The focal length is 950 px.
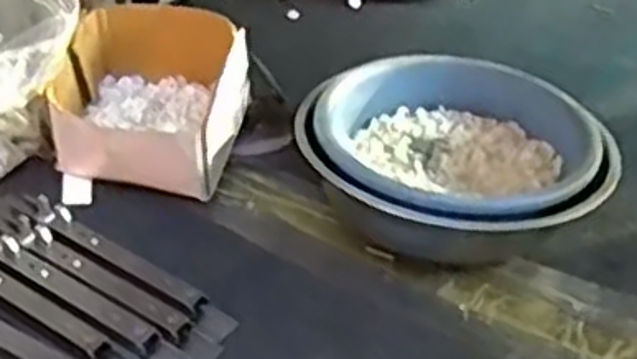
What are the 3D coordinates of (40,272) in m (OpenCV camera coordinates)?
(-0.187, 0.062, 0.624)

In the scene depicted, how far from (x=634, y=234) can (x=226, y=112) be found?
322mm

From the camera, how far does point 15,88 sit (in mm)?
621

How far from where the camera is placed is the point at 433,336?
24.86 inches

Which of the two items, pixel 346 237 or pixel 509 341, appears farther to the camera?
pixel 346 237

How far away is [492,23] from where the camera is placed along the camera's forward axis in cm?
101.7

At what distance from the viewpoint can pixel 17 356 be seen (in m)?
0.561

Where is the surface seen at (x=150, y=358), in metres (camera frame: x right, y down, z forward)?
(-0.103, 0.110, 0.576)

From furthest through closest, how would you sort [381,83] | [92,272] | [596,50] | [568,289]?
[596,50]
[381,83]
[568,289]
[92,272]

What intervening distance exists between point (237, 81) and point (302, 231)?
0.434ft

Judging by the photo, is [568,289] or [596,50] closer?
[568,289]

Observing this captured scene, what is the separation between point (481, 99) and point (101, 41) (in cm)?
31.7

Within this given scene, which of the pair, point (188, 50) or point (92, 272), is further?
point (188, 50)

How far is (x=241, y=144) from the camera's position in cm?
80.8

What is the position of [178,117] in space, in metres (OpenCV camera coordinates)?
(-0.114, -0.050, 0.774)

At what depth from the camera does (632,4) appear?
109.5 centimetres

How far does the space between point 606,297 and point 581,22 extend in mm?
431

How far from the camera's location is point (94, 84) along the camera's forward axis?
2.627ft

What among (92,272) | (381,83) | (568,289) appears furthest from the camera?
(381,83)

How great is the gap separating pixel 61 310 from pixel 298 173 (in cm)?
25.5

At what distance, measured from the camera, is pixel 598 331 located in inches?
25.90

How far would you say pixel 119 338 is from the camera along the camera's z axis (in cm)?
58.2

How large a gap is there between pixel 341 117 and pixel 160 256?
0.641 feet
